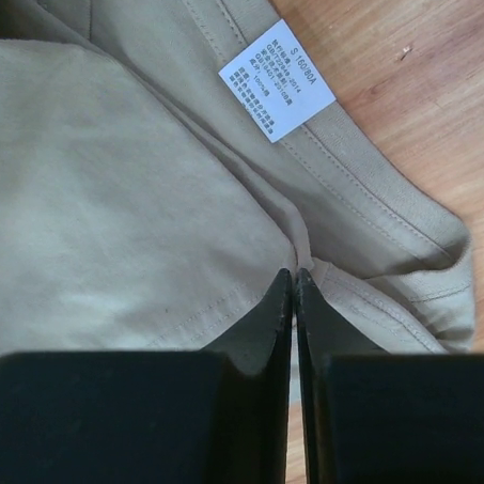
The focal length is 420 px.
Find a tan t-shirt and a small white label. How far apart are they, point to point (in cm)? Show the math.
Tan t-shirt: pixel (133, 212), depth: about 16.8 cm
Small white label: pixel (275, 80), depth: about 14.0 cm
Gap across the image: about 7.4 cm
Depth gap = 16.8 - 14.0 = 2.8 cm
Straight-line distance = sqrt(gap across the image^2 + depth gap^2) = sqrt(7.4^2 + 2.8^2) = 7.9 cm
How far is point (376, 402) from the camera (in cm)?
3.2
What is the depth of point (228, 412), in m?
0.04
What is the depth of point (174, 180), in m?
0.16
